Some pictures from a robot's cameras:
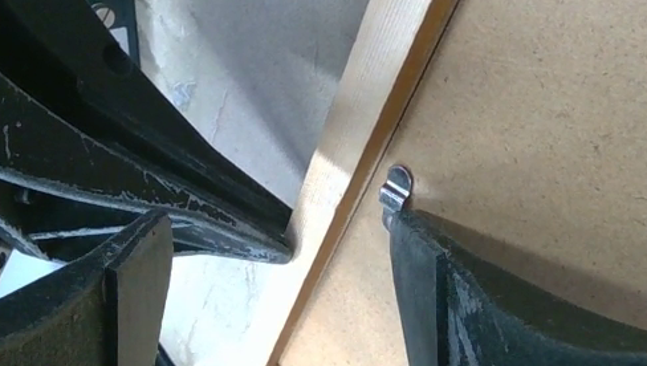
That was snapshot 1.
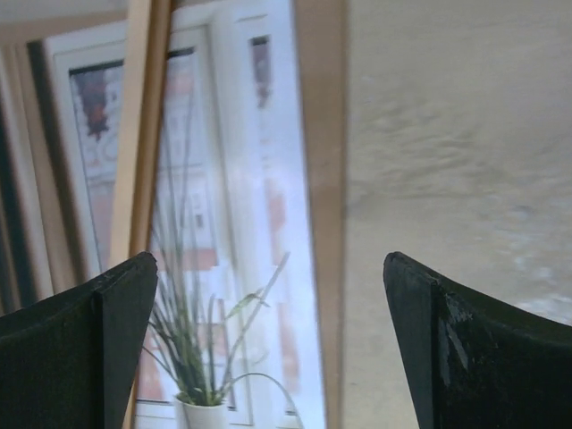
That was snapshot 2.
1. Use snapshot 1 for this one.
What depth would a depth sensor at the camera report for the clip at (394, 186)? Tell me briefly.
That's 6.0 in.
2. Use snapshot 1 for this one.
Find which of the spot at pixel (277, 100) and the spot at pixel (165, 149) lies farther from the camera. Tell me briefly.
The spot at pixel (277, 100) is the farther one.
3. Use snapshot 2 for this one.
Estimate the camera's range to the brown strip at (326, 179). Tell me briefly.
It's about 9.9 in away.
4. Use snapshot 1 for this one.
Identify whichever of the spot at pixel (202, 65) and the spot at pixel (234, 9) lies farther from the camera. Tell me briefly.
Farther: the spot at pixel (202, 65)
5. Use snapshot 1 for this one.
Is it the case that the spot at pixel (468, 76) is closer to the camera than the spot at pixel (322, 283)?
Yes
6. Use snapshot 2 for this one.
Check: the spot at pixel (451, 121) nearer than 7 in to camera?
No
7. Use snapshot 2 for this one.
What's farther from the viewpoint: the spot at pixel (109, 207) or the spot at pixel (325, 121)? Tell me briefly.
I think the spot at pixel (109, 207).
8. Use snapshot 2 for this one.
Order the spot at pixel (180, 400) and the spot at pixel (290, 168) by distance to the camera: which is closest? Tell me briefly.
The spot at pixel (290, 168) is nearer.
